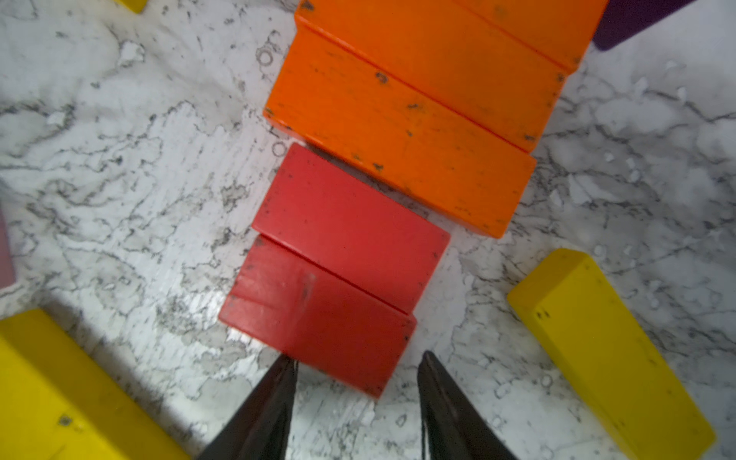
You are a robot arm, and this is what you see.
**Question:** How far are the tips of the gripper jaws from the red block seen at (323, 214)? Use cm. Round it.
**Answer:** 6 cm.

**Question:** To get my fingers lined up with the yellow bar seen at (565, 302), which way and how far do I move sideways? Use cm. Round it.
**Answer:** Right by 7 cm.

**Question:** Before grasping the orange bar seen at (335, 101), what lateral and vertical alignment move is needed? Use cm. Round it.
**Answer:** Left by 1 cm and up by 8 cm.

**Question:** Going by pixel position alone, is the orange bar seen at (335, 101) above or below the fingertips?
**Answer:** Above.

